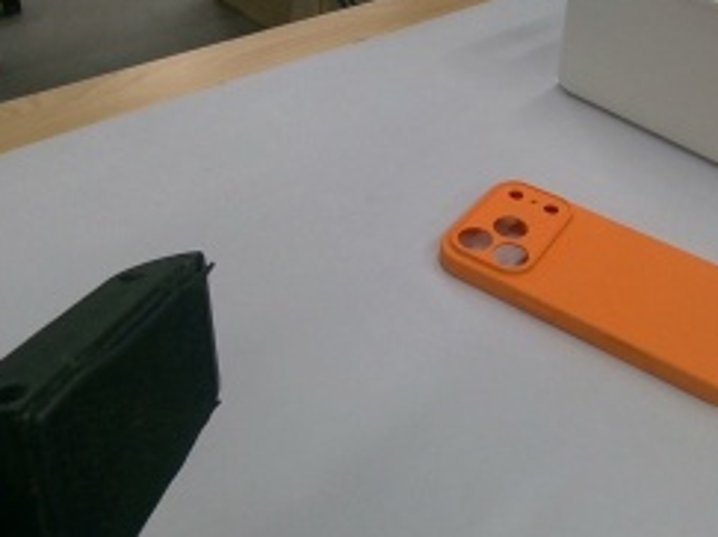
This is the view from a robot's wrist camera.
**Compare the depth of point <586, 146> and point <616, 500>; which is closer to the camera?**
point <616, 500>

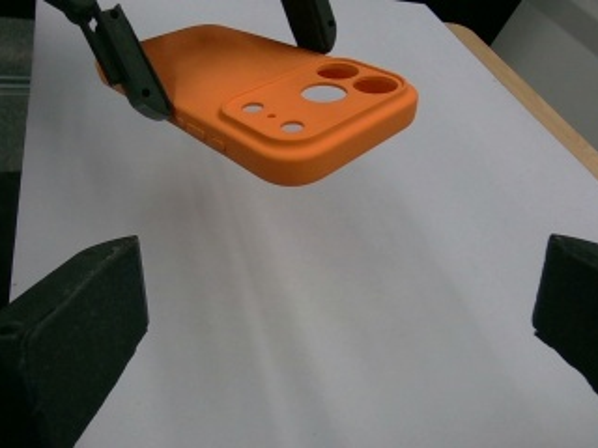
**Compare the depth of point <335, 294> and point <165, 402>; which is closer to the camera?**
point <165, 402>

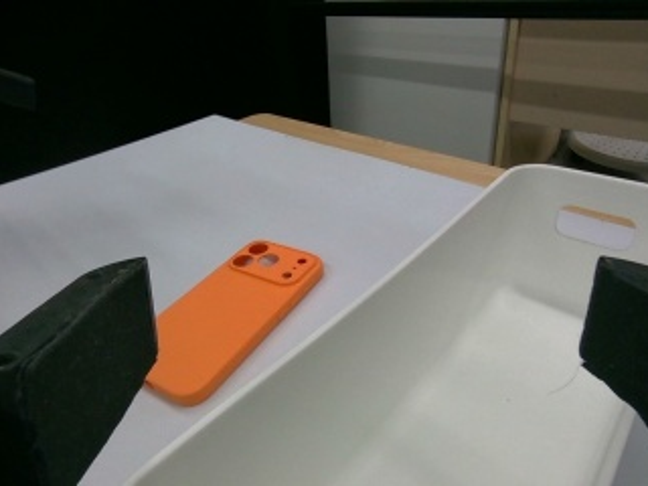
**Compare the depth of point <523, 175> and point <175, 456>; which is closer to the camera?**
point <175, 456>

